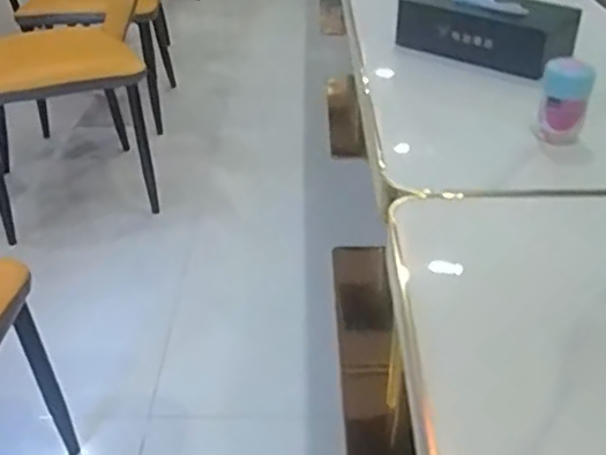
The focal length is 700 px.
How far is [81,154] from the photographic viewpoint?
2.150 meters

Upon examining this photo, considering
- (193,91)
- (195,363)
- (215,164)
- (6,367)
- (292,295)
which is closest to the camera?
(6,367)

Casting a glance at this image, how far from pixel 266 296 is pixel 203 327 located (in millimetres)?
163

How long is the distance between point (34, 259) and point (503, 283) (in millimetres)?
1352

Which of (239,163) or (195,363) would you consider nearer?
(195,363)

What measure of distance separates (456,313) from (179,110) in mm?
1907

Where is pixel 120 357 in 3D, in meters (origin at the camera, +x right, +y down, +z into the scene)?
(-0.367, 0.261, 1.415)

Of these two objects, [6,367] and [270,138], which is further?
[270,138]

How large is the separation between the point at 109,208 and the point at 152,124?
1.417 feet

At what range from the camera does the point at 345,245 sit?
1766 mm

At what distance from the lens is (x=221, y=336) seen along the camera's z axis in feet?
4.851

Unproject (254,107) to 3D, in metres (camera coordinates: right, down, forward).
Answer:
(-0.169, -0.417, 2.432)

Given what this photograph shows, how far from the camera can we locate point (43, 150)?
7.316 feet

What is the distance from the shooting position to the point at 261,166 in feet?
7.093

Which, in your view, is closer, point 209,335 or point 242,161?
point 209,335

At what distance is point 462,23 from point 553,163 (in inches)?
10.40

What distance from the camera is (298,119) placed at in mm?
2361

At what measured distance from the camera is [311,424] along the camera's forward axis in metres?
1.324

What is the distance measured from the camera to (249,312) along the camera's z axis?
60.88 inches

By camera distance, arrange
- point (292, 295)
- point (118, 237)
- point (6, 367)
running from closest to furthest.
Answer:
point (6, 367) < point (292, 295) < point (118, 237)

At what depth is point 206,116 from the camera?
7.784 feet

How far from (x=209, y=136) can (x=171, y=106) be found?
22.5cm

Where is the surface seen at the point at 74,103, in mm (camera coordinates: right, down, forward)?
(-755, -410, 2292)
